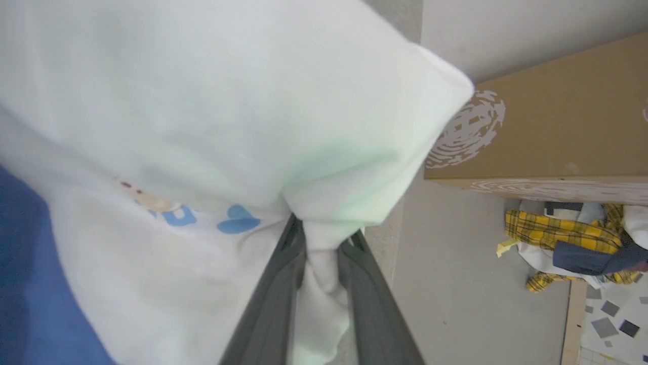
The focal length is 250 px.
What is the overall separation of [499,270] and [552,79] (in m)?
0.697

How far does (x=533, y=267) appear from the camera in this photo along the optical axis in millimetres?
1006

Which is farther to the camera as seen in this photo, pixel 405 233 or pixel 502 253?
pixel 502 253

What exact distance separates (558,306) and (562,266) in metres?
0.574

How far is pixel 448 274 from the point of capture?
76.8 centimetres

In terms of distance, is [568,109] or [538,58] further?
[538,58]

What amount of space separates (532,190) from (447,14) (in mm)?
499

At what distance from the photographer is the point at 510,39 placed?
1.673ft

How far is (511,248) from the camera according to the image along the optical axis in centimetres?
93.5

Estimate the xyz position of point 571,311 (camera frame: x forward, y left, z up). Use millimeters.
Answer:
(1225, -1300, -671)

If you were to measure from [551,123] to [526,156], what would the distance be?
7.5 cm

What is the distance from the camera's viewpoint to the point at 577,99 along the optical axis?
44.3cm

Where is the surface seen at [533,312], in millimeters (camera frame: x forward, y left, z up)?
(1009, -891, -547)

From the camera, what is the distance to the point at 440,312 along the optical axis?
74.9 cm

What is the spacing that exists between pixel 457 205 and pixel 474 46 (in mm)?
460

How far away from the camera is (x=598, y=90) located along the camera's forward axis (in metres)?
0.419

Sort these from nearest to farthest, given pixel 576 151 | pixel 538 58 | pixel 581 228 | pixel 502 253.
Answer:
1. pixel 576 151
2. pixel 538 58
3. pixel 581 228
4. pixel 502 253

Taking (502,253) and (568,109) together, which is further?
(502,253)

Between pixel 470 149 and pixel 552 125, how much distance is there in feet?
0.538

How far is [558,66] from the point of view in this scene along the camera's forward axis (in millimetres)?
474

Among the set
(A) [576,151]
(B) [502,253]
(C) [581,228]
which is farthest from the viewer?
(B) [502,253]

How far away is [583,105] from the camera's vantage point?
43.4cm

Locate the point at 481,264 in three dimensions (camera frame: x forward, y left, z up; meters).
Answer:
(0.843, -0.545, -0.284)
